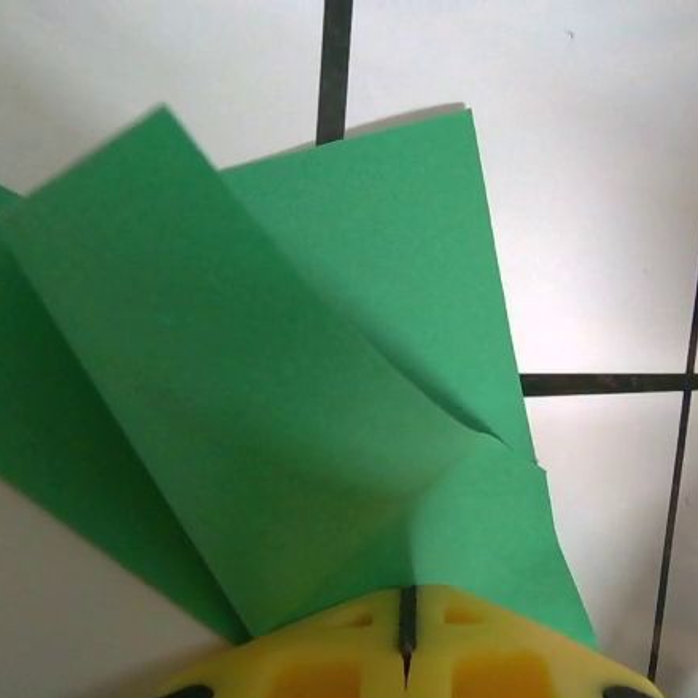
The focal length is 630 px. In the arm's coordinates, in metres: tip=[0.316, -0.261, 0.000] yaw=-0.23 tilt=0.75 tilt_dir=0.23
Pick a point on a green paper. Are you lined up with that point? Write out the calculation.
Green paper: at (286, 366)
Going straight down, the gripper lands at: (400, 611)
Error right in the picture ≈ -0.019 m
Error up in the picture ≈ 0.039 m
Picture right, in the arm's axes = (cos(yaw), sin(yaw)) = (cos(-0.23), sin(-0.23)) = (0.974, -0.228)
Picture up, in the arm's axes = (-sin(yaw), cos(yaw)) = (0.228, 0.974)
Move = error right × picture right + error up × picture up = -0.019 × (0.974, -0.228) + 0.039 × (0.228, 0.974) = (-0.010, 0.042) m
Target = tip + move = (0.316, -0.261) + (-0.010, 0.042) = (0.306, -0.219) m
Length of the move = √((-0.010)² + 0.042²) = 0.043 m
Lined up (within 0.02 m)? 0.043 ≥ 0.02, so no
